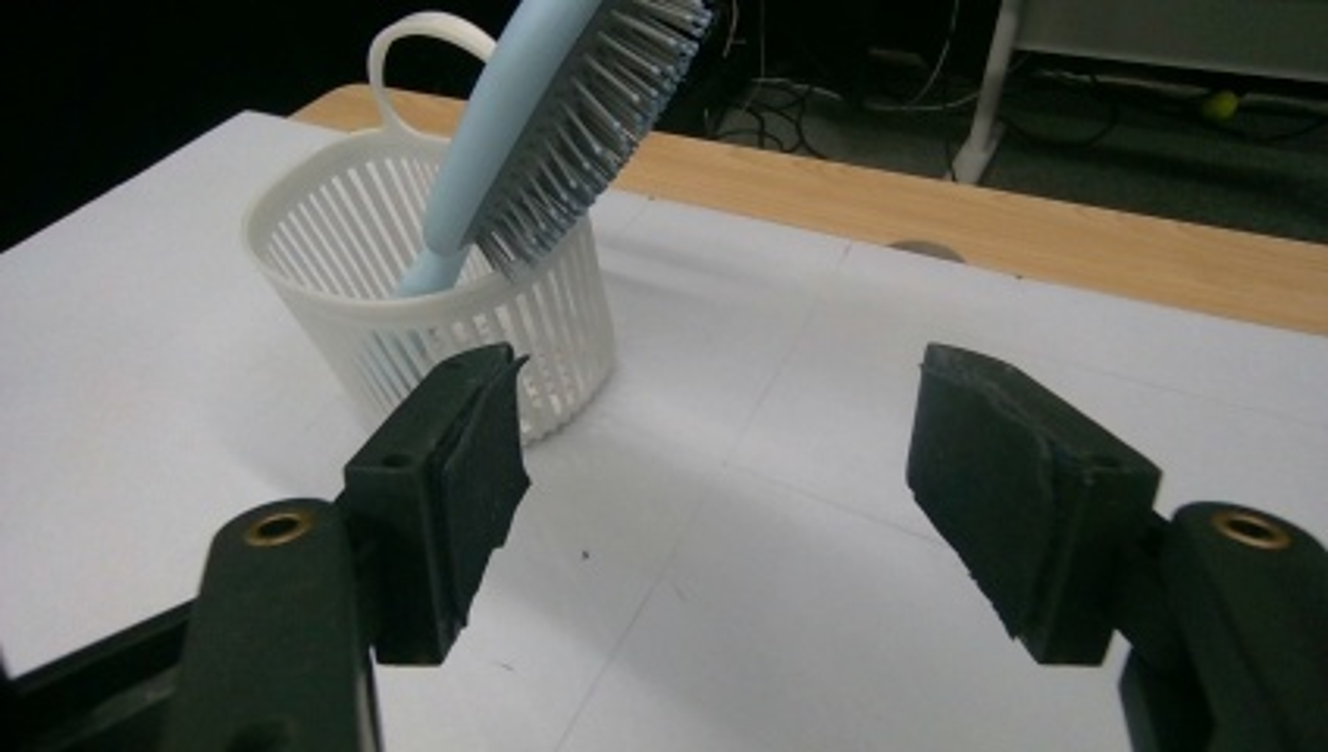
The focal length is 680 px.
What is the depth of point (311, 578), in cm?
6.1
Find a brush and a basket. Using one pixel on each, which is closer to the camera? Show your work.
Brush: at (593, 54), depth ~ 16.1 cm
Basket: at (333, 220), depth ~ 29.8 cm
Compare the depths: 16.1 < 29.8
Closer: brush
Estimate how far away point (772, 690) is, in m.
0.208
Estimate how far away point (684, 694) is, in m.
0.211
